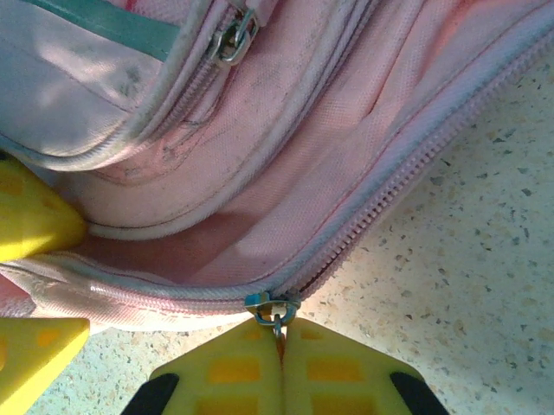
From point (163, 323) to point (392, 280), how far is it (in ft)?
0.272

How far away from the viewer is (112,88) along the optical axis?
0.311 ft

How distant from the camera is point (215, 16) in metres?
0.092

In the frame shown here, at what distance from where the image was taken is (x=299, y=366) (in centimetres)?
6.6

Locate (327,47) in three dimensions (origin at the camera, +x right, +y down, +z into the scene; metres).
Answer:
(0.015, -0.050, 0.103)

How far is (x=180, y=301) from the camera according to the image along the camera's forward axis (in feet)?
0.308

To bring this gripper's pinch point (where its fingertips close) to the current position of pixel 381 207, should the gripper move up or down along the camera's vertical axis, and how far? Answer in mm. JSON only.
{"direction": "up", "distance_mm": 36}

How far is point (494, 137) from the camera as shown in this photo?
117mm

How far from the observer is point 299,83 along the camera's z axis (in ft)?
0.347

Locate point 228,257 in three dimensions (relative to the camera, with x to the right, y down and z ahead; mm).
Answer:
(-16, 15, 108)

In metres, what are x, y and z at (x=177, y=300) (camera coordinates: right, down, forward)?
(-0.028, 0.025, 0.094)

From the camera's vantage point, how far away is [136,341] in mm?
185

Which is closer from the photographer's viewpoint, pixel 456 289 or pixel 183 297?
pixel 183 297

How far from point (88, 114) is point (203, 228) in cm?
5.1

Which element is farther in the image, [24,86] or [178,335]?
[178,335]

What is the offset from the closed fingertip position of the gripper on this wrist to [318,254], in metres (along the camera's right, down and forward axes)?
(0.010, -0.022, 0.001)

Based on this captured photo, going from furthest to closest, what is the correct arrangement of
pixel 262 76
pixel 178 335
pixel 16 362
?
1. pixel 178 335
2. pixel 262 76
3. pixel 16 362

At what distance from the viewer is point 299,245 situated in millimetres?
99

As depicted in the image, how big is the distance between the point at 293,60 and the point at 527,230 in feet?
0.306

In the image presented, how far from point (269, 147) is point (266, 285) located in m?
0.045

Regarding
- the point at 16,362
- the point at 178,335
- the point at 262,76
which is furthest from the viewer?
the point at 178,335

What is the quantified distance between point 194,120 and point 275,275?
0.178 ft

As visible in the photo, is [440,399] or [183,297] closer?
[183,297]

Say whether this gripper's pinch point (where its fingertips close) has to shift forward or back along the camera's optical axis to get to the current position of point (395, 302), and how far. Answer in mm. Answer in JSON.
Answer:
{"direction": "forward", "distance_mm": 33}

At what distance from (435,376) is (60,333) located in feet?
0.397

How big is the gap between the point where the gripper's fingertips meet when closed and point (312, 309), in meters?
0.050

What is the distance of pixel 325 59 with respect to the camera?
0.341ft
